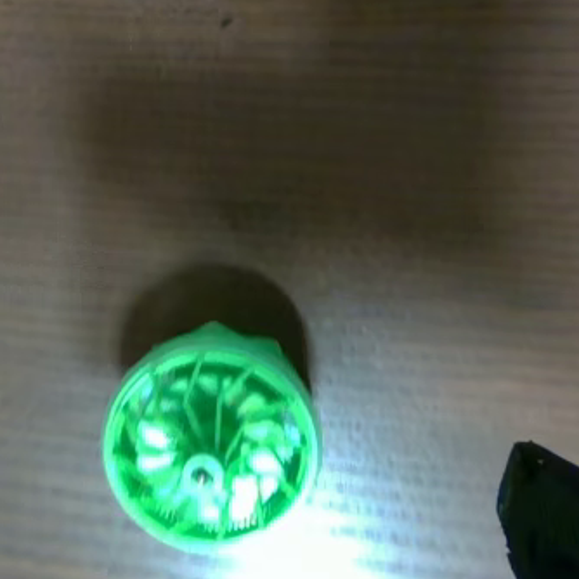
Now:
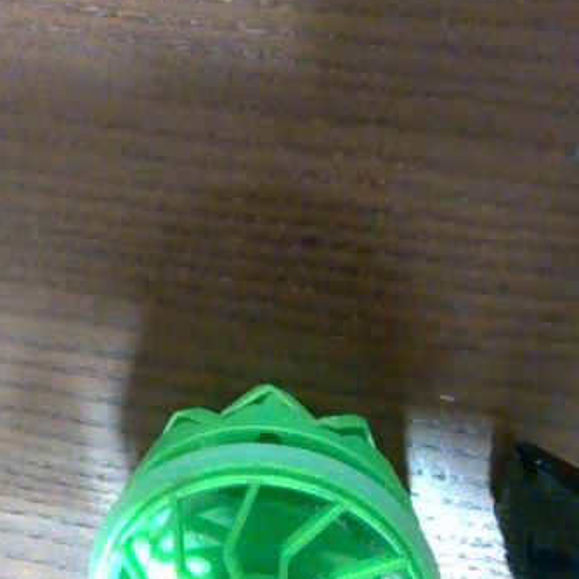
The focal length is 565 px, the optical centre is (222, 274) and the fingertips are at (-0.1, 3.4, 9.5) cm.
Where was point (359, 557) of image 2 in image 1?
[268, 401]
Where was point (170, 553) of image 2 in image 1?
[153, 415]
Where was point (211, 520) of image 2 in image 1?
[175, 389]
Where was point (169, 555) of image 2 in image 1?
[152, 416]
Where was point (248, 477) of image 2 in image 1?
[196, 355]
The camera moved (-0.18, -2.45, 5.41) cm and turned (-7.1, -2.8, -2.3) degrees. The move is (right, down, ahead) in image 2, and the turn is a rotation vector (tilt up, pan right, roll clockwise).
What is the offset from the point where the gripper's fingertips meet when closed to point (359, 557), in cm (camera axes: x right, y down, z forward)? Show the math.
Same point in image 1: (268, 401)
Lens distortion: small
Corrected for the turn = (268, 401) rotated by (7.1, 2.8, 2.3) degrees = (291, 332)
Shift in y = 332 - 557 = -225 px
Pixels from centre = 332 - 274 = 58 px
Depth = (focal length * move down - pixels from centre * move ahead) / shift = (565 * (-2.45) - 58 * 5.41) / (-225) = (-1384.25 - 313.78) / (-225) = -1698.03 / (-225) = 7.5 cm
Right of the camera = (x - centre x) * depth / focal length = (359 - 222) * 7.5 / 565 = 1.8 cm
Down from the camera = (y - centre y) * depth / focal length = (557 - 274) * 7.5 / 565 = 3.8 cm
Offset = (right, down, depth) - fingertips = (1.8, 3.8, 7.5) - (-0.1, 3.4, 9.5) = (1.9, 0.4, -2.0) cm
Would the fingertips close on that exact spot? yes
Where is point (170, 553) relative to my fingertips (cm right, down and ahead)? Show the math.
Same point in image 1: (153, 415)
Lens distortion: small
Corrected for the turn = (153, 415) rotated by (7.1, 2.8, 2.3) degrees = (178, 340)
Shift in y = 340 - 553 = -213 px
Pixels from centre = 340 - 274 = 66 px
Depth = (focal length * move down - pixels from centre * move ahead) / shift = (565 * (-2.45) - 66 * 5.41) / (-213) = (-1384.25 - 357.06) / (-213) = -1741.31 / (-213) = 8.2 cm
Right of the camera = (x - centre x) * depth / focal length = (170 - 222) * 8.2 / 565 = -0.8 cm
Down from the camera = (y - centre y) * depth / focal length = (553 - 274) * 8.2 / 565 = 4.0 cm
Offset = (right, down, depth) - fingertips = (-0.8, 4.0, 8.2) - (-0.1, 3.4, 9.5) = (-0.7, 0.6, -1.3) cm
Would the fingertips close on that exact spot? yes
